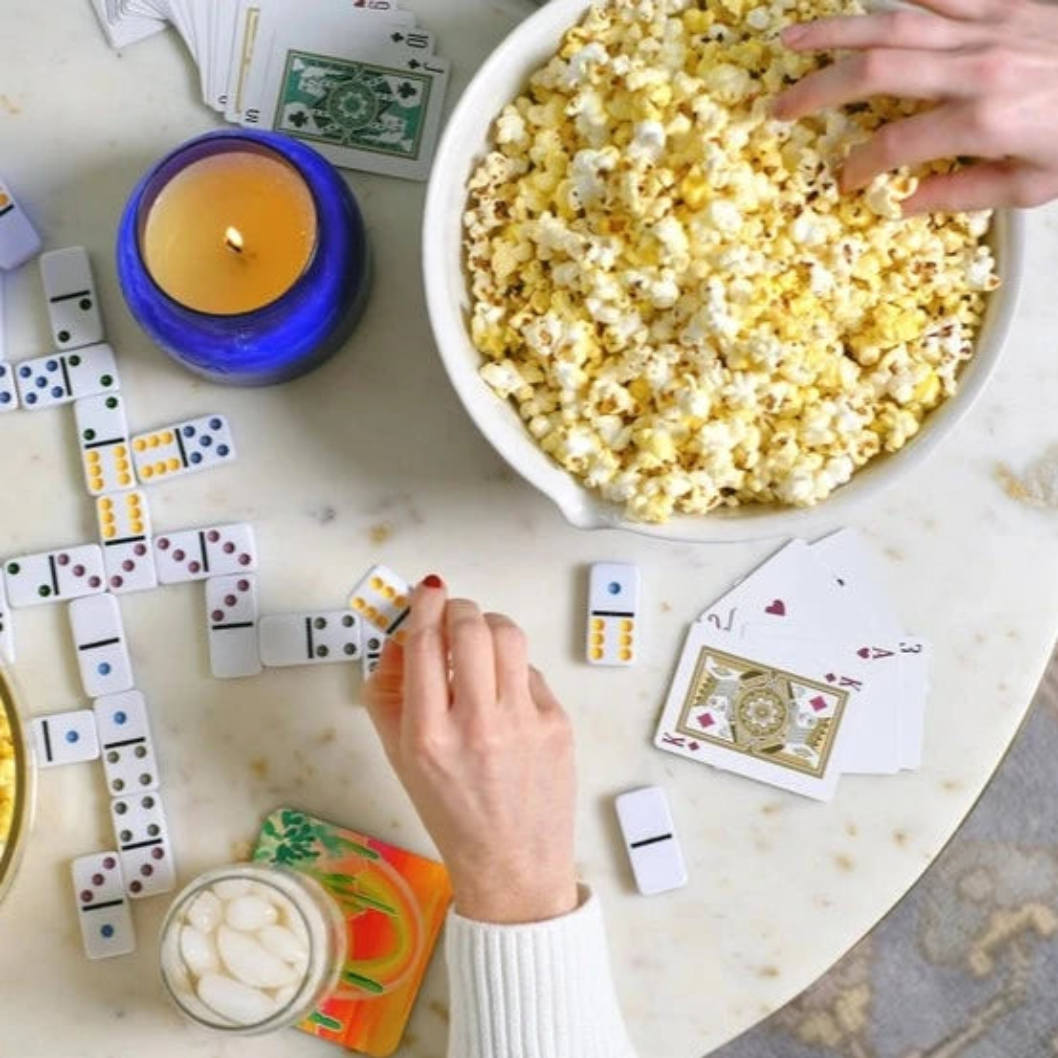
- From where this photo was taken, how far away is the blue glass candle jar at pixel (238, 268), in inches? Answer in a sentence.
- Measured from the camera, the blue glass candle jar at pixel (238, 268) is 37.4 inches away.
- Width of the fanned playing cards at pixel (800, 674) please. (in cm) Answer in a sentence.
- The real-world width of the fanned playing cards at pixel (800, 674) is close to 13.0 centimeters.
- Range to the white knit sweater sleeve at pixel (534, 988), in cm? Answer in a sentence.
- Along the camera's viewing axis, the white knit sweater sleeve at pixel (534, 988) is 92.6 centimeters out.
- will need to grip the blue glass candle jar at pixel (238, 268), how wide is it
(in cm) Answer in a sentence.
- The blue glass candle jar at pixel (238, 268) measures 11.5 centimeters across.
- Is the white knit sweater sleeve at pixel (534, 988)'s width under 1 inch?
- no
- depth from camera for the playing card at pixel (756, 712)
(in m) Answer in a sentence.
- Along the camera's viewing axis, the playing card at pixel (756, 712) is 0.978 meters out.
